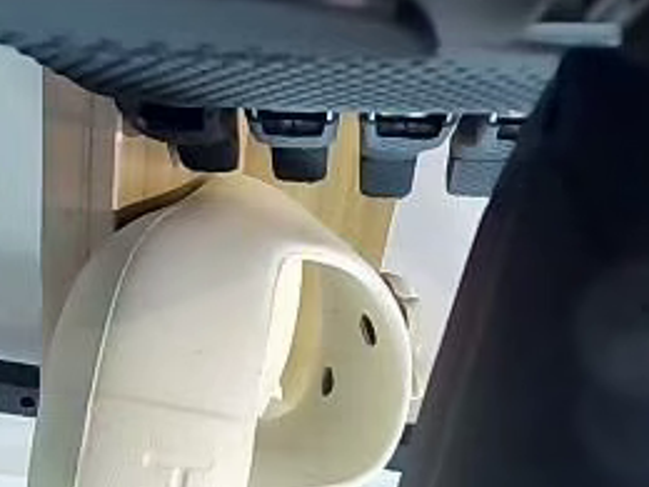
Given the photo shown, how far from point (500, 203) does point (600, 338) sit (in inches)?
0.54

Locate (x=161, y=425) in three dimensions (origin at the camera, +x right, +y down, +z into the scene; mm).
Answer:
(-27, 30, 122)

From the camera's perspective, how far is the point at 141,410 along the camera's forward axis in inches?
4.74

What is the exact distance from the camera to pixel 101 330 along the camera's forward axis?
0.400ft

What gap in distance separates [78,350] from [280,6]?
0.272 feet

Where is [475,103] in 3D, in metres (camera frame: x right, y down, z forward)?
(0.015, -0.014, 0.073)

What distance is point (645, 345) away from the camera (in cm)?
5.0

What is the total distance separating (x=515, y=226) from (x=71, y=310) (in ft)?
0.29

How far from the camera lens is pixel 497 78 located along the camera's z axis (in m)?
0.07

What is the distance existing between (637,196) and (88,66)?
2.07 inches

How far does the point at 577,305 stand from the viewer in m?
0.05

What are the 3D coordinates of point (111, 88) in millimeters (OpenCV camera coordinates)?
(-23, -17, 82)

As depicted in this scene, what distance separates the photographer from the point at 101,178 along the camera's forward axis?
0.12 metres

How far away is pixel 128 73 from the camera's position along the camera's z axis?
7.6 centimetres

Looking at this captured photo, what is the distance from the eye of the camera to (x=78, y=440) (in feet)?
0.39

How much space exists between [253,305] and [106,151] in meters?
0.04

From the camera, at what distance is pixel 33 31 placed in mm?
64

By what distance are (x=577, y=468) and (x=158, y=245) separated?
94mm
